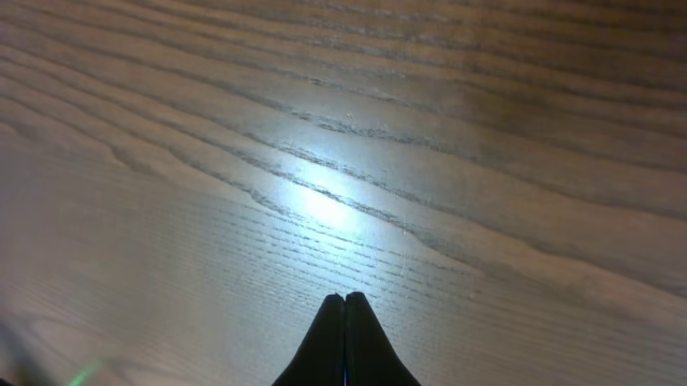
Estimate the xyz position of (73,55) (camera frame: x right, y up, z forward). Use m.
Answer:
(-0.138, 0.070, 0.178)

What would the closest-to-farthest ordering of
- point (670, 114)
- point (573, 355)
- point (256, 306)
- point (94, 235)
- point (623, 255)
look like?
point (670, 114)
point (623, 255)
point (573, 355)
point (256, 306)
point (94, 235)

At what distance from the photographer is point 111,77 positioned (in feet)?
0.577

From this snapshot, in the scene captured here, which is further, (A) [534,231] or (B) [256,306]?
(B) [256,306]

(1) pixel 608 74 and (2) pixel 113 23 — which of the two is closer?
(1) pixel 608 74

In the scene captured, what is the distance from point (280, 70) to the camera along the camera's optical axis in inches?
5.70

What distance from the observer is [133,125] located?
0.185 m

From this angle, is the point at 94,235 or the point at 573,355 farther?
the point at 94,235

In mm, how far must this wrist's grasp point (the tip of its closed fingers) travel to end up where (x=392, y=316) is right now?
96

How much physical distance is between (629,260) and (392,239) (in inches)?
3.60

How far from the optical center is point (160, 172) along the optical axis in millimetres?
193

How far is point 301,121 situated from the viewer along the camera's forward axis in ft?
0.497

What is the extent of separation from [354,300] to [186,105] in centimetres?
13.2

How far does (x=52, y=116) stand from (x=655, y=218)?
11.69 inches

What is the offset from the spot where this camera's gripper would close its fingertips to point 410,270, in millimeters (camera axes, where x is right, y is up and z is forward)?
(34, -3, 71)

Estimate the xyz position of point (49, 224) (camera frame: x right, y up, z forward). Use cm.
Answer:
(-21.2, -2.4, 25.2)

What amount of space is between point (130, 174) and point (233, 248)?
75 millimetres

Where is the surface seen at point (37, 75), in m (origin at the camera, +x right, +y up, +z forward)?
(-0.169, 0.065, 0.192)

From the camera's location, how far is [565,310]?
5.85 inches

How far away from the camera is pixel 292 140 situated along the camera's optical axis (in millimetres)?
157

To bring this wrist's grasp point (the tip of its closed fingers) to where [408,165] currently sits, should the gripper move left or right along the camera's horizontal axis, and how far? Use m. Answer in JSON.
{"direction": "right", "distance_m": 0.028}

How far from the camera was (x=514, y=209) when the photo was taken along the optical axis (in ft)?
0.451

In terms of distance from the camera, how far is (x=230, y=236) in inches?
7.71

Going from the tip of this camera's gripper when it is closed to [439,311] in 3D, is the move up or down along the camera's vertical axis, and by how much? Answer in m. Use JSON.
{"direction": "down", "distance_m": 0.024}

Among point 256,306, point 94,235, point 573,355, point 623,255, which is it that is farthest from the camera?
point 94,235

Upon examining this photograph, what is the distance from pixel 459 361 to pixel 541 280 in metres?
0.065
